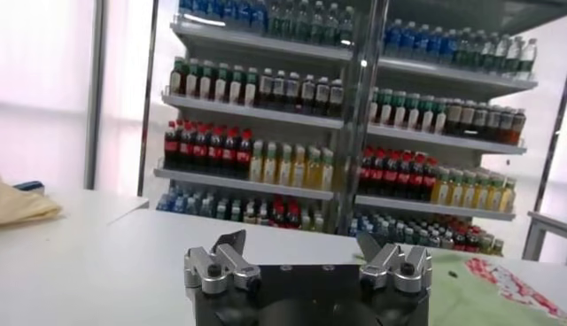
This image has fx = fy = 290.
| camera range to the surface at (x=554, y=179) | 2.19 m. |
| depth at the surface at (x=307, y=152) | 1.55 m. |
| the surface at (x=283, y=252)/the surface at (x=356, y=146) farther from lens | The surface at (x=356, y=146). |
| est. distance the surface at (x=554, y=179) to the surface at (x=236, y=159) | 2.39 m. |
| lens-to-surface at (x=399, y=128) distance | 1.53 m. |
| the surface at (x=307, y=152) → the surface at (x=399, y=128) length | 0.49 m. |
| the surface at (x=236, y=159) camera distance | 1.47 m. |
